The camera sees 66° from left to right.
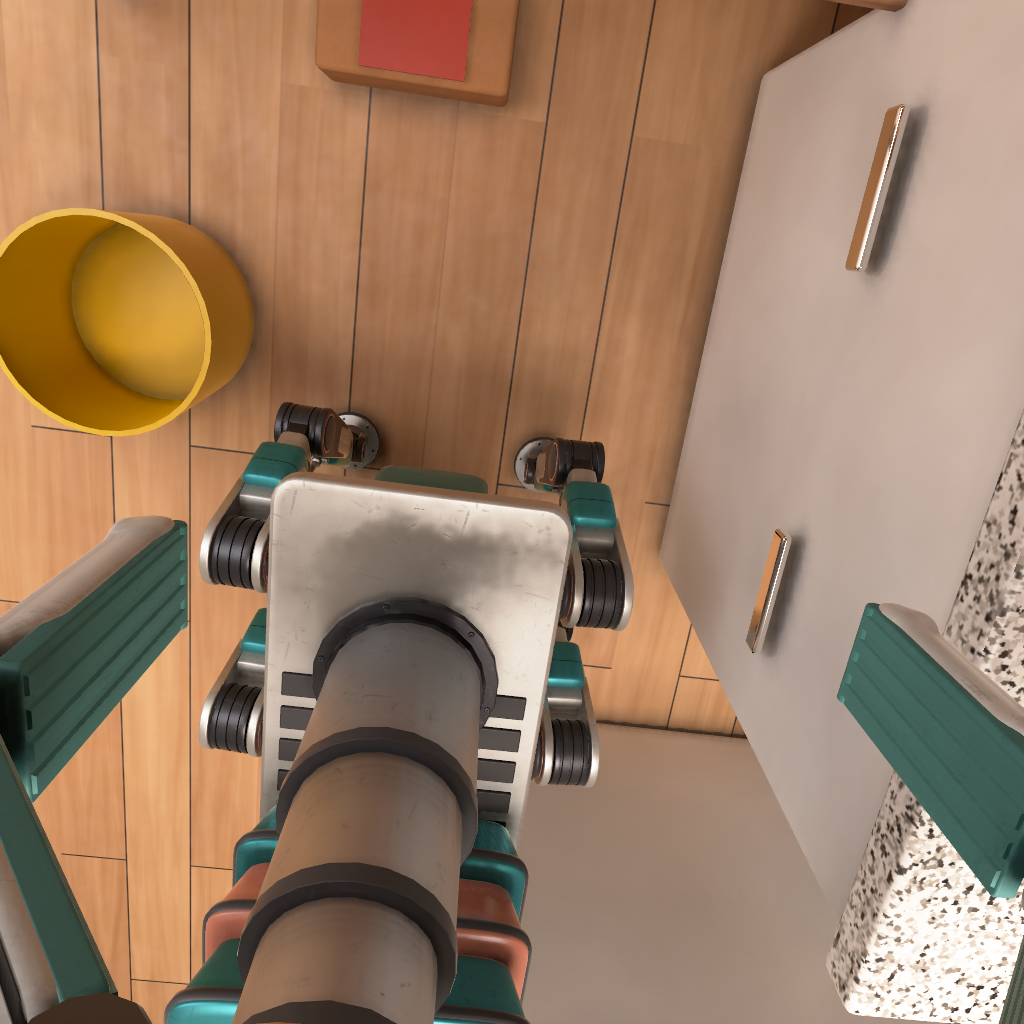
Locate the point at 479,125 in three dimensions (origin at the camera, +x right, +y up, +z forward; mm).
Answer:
(-48, 573, 1165)

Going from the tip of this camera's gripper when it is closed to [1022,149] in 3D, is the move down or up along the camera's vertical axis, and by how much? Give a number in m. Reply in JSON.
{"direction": "up", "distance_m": 0.271}

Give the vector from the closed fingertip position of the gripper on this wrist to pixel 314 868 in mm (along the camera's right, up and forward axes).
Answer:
(-129, -206, 331)

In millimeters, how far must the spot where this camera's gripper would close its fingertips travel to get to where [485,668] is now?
672

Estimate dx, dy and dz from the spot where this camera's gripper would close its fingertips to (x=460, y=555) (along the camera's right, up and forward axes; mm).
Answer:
(-55, -22, 624)

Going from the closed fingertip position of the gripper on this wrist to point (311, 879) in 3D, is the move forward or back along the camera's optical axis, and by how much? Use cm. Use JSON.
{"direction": "forward", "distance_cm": 32.2}

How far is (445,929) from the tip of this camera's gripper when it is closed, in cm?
41.8

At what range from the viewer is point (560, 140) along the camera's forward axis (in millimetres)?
1174

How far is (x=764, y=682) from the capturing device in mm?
866

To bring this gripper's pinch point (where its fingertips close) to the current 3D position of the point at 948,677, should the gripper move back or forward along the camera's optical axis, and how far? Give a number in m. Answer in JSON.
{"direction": "back", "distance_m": 0.029}

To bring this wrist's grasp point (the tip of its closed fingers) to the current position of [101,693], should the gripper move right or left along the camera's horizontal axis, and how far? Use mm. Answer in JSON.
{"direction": "left", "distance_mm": 73}

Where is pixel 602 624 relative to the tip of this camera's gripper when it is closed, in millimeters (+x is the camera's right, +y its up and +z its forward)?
(100, -107, 725)

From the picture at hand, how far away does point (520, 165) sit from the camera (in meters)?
1.184

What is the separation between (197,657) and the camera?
1.458 m

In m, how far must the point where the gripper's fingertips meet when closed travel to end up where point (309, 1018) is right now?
0.364

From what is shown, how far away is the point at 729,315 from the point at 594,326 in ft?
0.716

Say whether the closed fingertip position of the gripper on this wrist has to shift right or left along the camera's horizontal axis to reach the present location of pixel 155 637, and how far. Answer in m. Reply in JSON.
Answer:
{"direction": "left", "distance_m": 0.073}

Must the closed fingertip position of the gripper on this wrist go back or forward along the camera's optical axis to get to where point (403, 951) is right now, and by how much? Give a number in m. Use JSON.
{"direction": "forward", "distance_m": 0.304}

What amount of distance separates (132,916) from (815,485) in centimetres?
166.2

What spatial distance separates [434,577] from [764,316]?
1.808 ft
